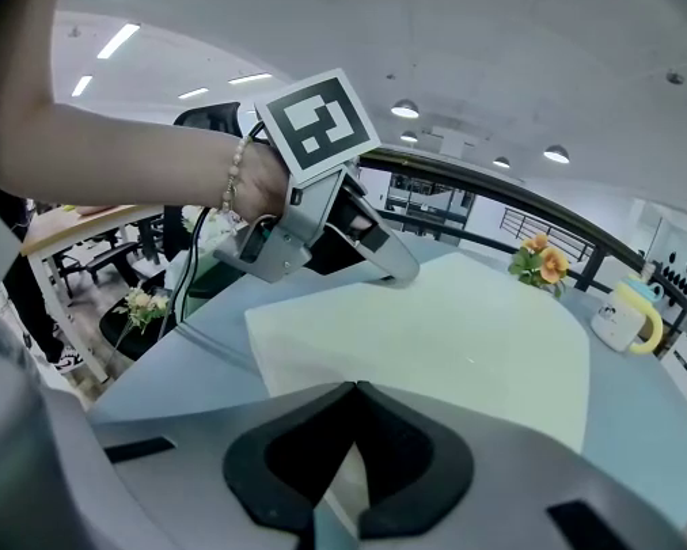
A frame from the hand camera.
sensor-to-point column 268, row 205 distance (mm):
157
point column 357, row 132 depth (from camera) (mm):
121
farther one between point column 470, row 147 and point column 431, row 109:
point column 470, row 147
